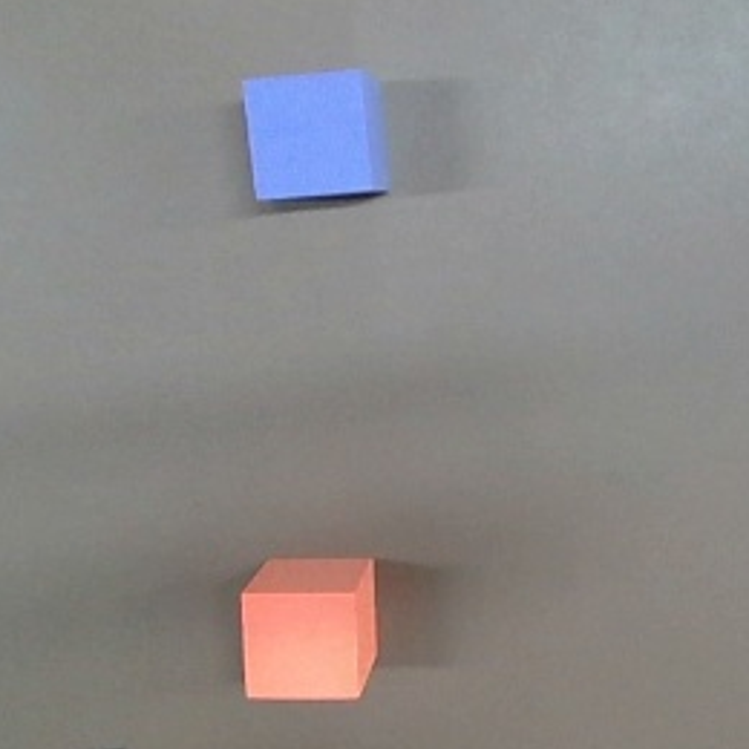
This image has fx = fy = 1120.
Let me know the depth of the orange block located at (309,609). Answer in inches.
23.2 in

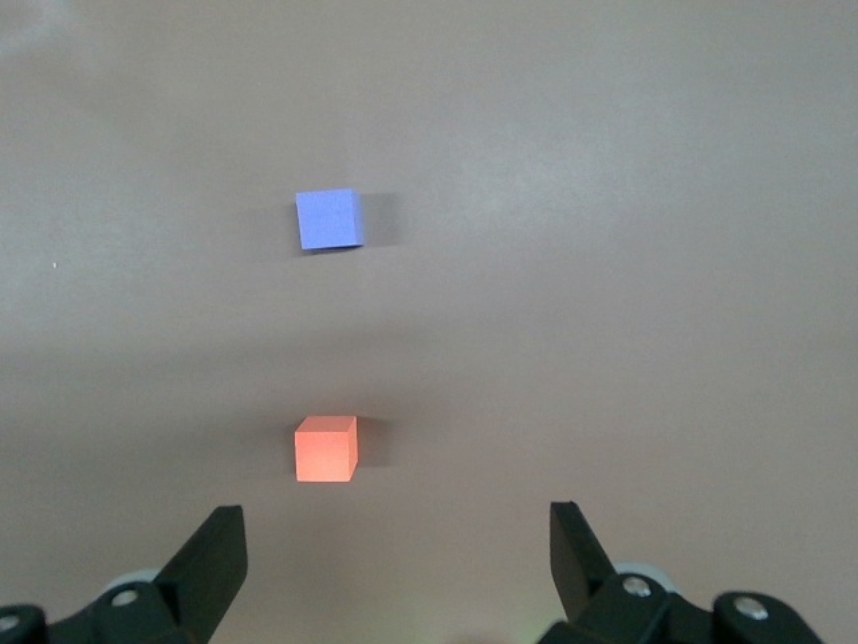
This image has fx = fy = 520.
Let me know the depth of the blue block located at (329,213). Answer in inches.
21.6 in

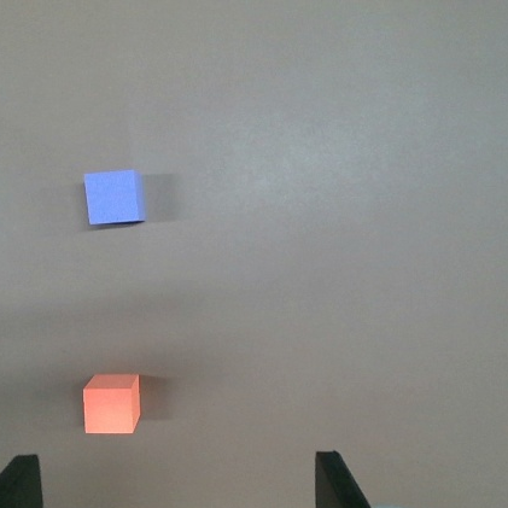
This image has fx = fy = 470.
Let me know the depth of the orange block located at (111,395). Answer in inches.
23.2 in

